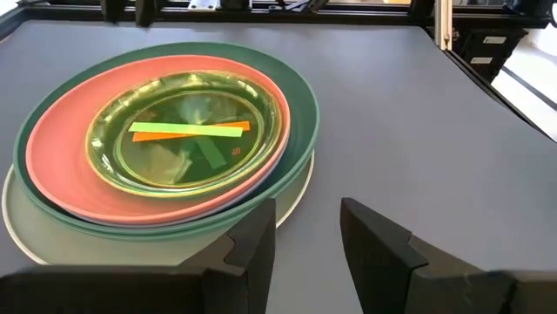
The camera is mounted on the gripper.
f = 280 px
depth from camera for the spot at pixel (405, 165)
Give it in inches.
About 11.5 inches.
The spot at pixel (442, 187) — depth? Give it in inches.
Looks like 10.8 inches.
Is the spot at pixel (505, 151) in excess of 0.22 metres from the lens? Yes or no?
yes
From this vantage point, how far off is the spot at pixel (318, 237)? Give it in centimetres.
Maybe 23.2 centimetres.
